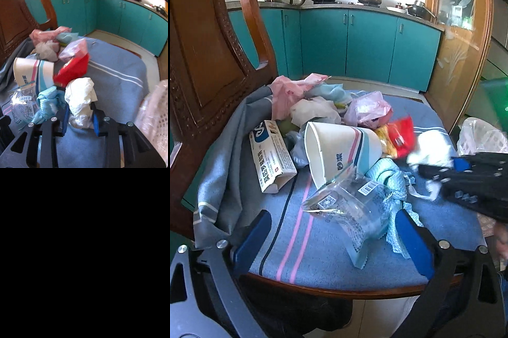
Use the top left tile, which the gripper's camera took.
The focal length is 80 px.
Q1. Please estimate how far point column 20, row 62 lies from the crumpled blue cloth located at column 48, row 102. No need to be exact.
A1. Somewhere around 95 millimeters.

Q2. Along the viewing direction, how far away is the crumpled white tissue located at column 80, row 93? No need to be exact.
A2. It's about 97 millimeters away.

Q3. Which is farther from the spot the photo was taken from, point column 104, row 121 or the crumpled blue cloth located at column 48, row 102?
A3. The crumpled blue cloth located at column 48, row 102 is further away.

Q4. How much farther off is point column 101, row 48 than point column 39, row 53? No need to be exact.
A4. Around 61 millimeters, I think.

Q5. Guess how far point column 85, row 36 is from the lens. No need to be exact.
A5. The depth is 1110 millimeters.

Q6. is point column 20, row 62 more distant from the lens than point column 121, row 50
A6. No

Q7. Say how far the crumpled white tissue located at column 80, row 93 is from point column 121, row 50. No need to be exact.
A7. Close to 213 millimeters.

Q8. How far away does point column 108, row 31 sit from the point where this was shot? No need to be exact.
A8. About 1164 millimeters.

